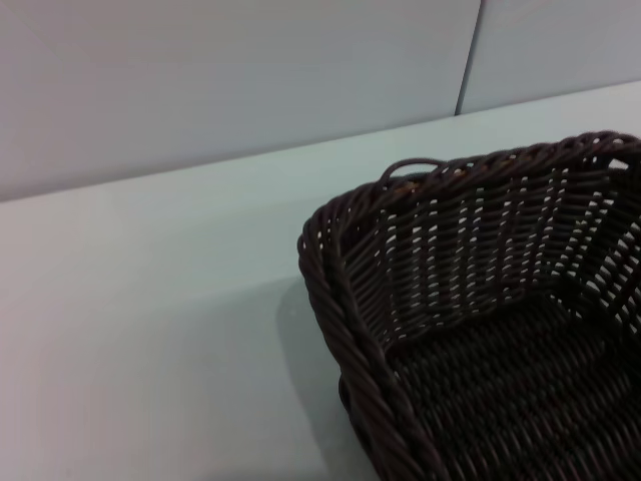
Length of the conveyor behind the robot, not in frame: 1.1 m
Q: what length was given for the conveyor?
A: 1.1 m
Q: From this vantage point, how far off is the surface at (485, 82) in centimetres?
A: 53.1 cm
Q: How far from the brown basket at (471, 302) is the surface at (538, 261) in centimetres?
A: 5.2 cm
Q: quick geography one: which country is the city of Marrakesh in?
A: Morocco
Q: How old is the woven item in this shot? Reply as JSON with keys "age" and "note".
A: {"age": null, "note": "can't tell age from the photo"}
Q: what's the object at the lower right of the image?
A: a dark brown woven basket
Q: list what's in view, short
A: woven basket, white surface, pale wall panels
